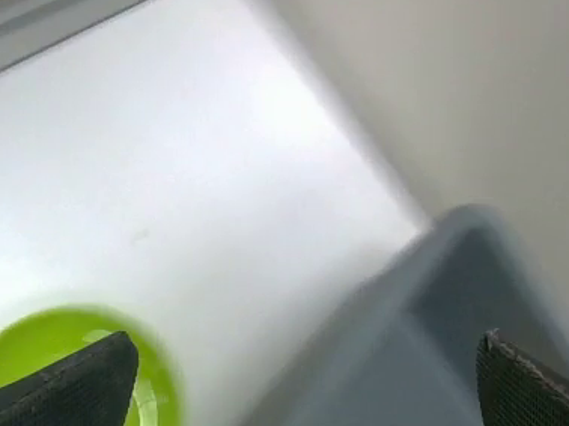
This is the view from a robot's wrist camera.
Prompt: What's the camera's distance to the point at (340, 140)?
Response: About 596 mm.

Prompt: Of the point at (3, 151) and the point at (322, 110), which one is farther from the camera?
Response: The point at (322, 110).

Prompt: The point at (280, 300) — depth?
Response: About 500 mm.

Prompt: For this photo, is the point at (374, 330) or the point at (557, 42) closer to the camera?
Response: The point at (374, 330).

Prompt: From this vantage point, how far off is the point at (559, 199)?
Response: About 570 mm.

